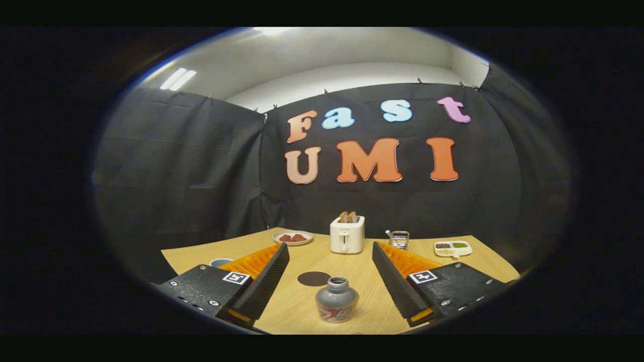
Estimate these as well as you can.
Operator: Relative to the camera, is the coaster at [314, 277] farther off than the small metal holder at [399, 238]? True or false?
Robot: False.
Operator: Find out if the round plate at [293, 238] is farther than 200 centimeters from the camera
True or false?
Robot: False.
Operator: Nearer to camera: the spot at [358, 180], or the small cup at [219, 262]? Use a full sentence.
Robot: Out of the spot at [358, 180] and the small cup at [219, 262], closest to the camera is the small cup at [219, 262].
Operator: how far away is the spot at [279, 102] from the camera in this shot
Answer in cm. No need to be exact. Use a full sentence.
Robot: The spot at [279, 102] appears at a camera distance of 144 centimeters.
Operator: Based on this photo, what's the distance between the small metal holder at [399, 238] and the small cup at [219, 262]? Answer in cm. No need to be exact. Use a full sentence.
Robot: Taking depth into account, the small metal holder at [399, 238] and the small cup at [219, 262] are 65 centimeters apart.
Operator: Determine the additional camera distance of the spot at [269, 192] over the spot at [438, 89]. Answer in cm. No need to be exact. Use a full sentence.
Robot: The spot at [269, 192] is more remote from the camera than the spot at [438, 89] by 51 centimeters.
